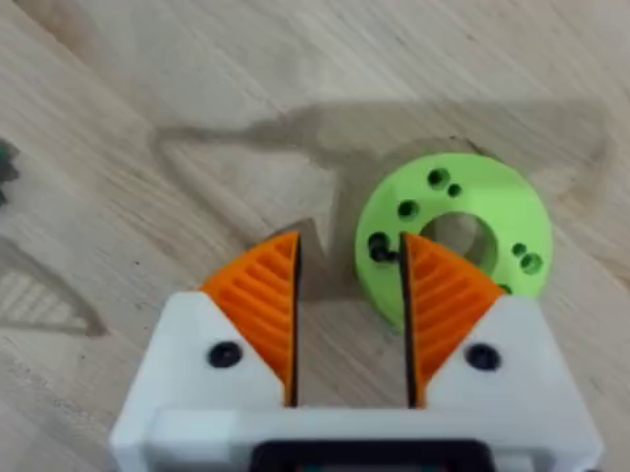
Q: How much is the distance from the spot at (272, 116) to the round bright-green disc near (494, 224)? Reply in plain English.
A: A string stretched from the spot at (272, 116) to the round bright-green disc near (494, 224) would measure 11.3 cm.
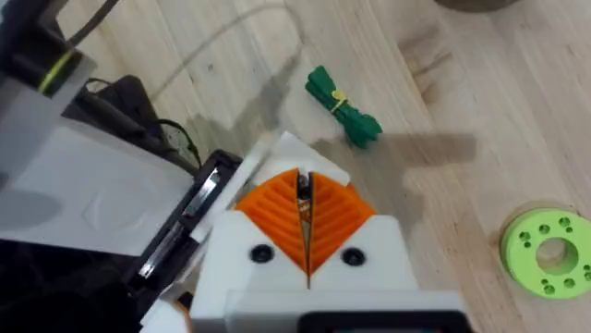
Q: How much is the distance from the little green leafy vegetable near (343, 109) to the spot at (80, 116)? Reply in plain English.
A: A string stretched from the little green leafy vegetable near (343, 109) to the spot at (80, 116) would measure 23.3 cm.
